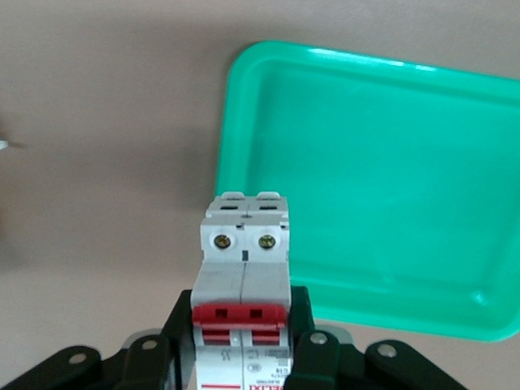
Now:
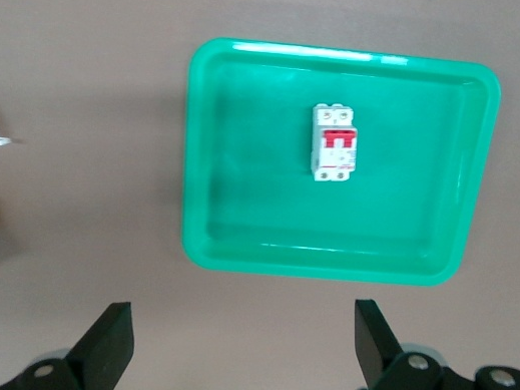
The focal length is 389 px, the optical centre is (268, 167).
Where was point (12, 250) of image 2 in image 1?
[12, 262]
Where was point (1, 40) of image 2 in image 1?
out of view
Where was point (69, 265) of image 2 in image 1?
[76, 283]
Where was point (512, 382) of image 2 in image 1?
on the gripper
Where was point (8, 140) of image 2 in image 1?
[4, 144]
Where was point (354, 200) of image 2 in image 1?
[411, 238]
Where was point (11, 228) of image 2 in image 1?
[10, 239]
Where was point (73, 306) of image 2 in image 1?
[80, 324]
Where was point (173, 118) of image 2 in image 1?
[204, 131]
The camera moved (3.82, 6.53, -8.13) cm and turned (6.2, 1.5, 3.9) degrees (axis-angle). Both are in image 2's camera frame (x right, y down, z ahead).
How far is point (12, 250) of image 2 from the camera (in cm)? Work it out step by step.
In image 1: (12, 262)
Lens distortion: small
Corrected for the turn = (12, 262) rotated by (-6.2, -1.5, -3.9) degrees = (-4, 329)
Parallax in y = 329 - 250 = 79 px
Pixels from centre = 329 - 167 = 162 px
Depth = (focal length * move down - pixels from centre * move ahead) / parallax = (389 * 6.53 - 162 * (-8.13)) / 79 = (2540.17 - (-1317.06)) / 79 = 3857.23 / 79 = 48.8 cm
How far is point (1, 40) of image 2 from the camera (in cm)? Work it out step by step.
In image 1: out of view, so can't triangulate
Estimated depth ≈ 41.7 cm
